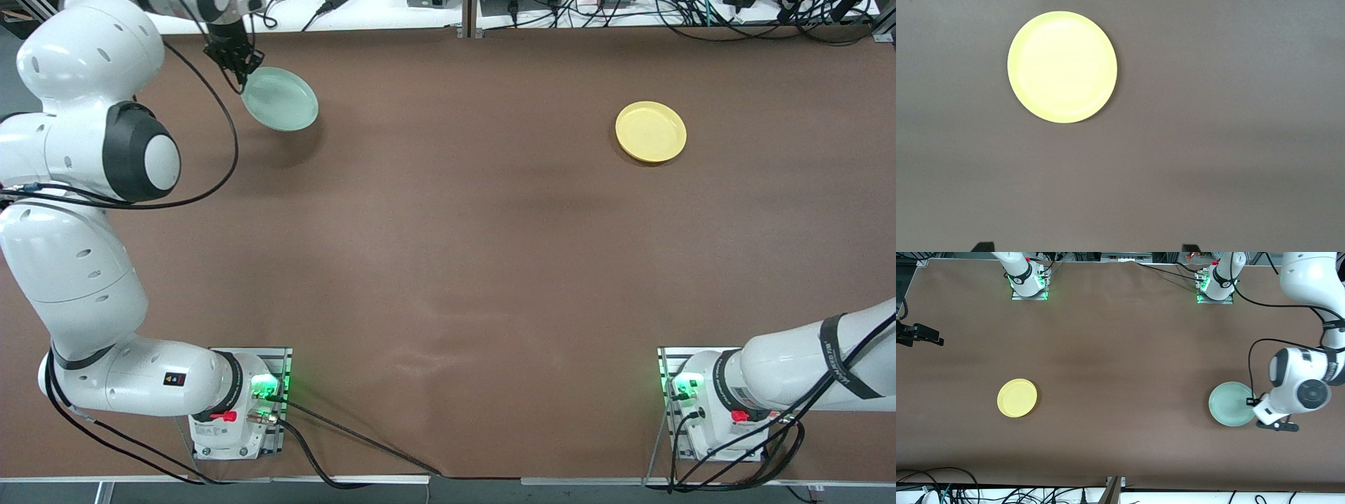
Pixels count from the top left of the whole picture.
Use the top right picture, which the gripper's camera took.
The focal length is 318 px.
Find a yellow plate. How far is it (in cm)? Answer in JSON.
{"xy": [1063, 68], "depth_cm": 54.4}
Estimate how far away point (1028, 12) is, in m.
0.528
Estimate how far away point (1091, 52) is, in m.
0.535
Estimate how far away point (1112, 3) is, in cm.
52.0
